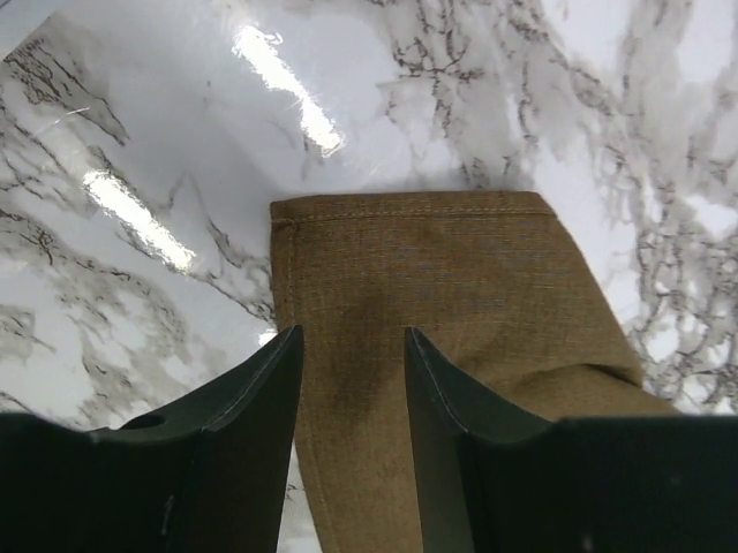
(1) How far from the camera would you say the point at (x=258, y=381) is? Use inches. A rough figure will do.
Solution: Around 4 in.
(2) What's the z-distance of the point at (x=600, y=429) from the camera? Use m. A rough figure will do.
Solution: Somewhere near 0.03 m.
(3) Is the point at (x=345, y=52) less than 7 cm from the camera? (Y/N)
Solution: N
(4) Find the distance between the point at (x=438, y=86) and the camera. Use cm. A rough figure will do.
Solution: Its depth is about 18 cm.
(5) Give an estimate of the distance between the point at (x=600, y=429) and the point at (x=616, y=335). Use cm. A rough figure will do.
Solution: The distance is about 20 cm.
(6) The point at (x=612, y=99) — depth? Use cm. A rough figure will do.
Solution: Roughly 20 cm from the viewpoint.
